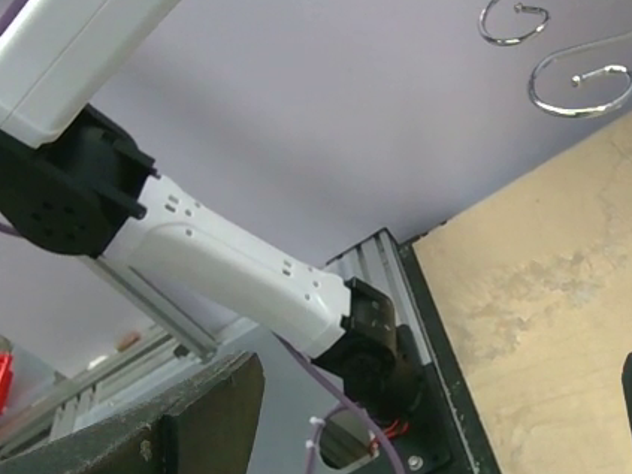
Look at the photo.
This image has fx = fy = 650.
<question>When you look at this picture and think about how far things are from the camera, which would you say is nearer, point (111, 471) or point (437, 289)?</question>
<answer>Point (111, 471)</answer>
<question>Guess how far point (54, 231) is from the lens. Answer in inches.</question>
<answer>Roughly 19.3 in</answer>
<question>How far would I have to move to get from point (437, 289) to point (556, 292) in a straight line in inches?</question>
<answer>Roughly 6.2 in</answer>
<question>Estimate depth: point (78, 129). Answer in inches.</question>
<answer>Roughly 19.6 in</answer>
